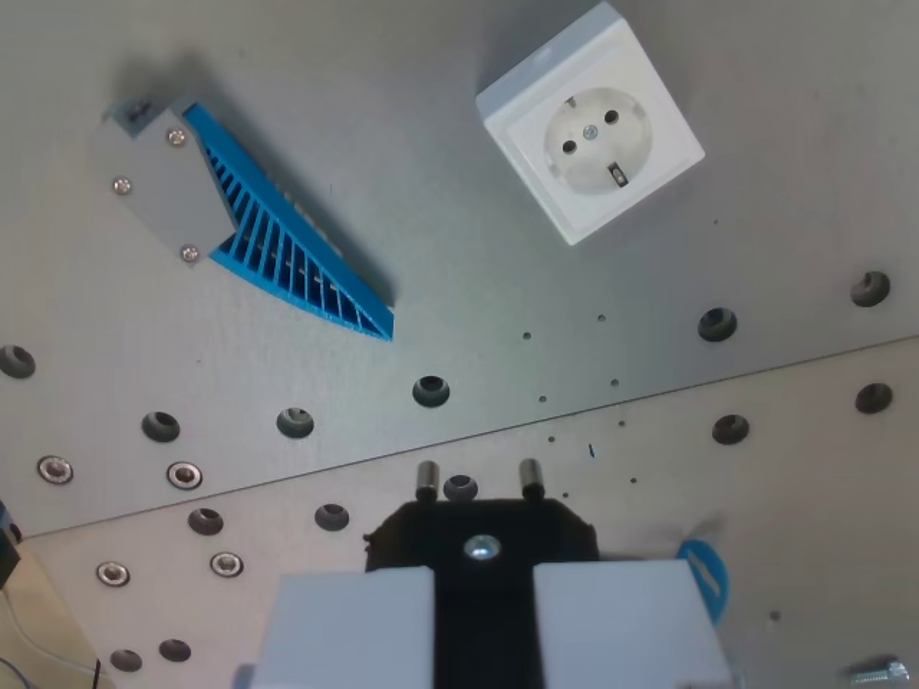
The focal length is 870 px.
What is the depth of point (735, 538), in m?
0.471
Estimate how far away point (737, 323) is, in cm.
41.3
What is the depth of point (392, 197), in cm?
38.0
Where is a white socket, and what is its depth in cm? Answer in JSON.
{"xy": [585, 121], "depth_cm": 33.3}
